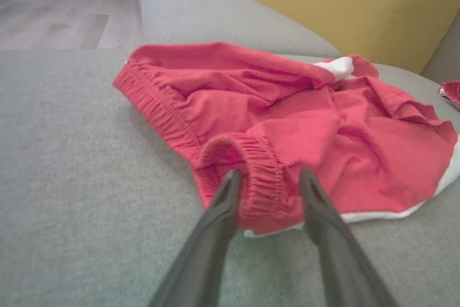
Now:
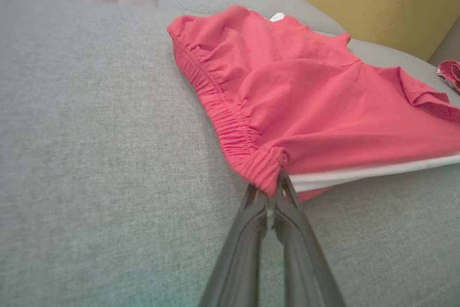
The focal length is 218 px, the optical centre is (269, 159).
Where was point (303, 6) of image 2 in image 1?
[291, 26]
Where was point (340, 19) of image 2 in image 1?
[330, 37]
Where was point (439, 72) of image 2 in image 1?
[443, 92]
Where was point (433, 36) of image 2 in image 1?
[426, 48]
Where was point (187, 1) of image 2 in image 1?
[171, 32]
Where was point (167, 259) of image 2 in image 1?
out of view
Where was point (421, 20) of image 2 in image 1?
[412, 33]
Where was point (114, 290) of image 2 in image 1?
out of view
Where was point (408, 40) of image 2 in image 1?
[401, 54]
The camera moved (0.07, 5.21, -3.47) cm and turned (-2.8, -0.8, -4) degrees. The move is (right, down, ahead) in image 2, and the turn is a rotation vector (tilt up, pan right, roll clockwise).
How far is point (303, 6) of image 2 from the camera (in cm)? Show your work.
Same point in image 1: (291, 26)
Lens distortion: small
Corrected for the turn = (291, 26) rotated by (2.8, 0.8, 4) degrees = (305, 13)
Parallax in y = 13 - 6 = 7 px, too small to triangulate
Depth by eye ~ 71.3 cm
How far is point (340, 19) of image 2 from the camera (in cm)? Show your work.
Same point in image 1: (330, 37)
Lens distortion: small
Corrected for the turn = (330, 37) rotated by (2.8, 0.8, 4) degrees = (344, 27)
Parallax in y = 27 - 19 = 8 px, too small to triangulate
Depth by eye ~ 79.1 cm
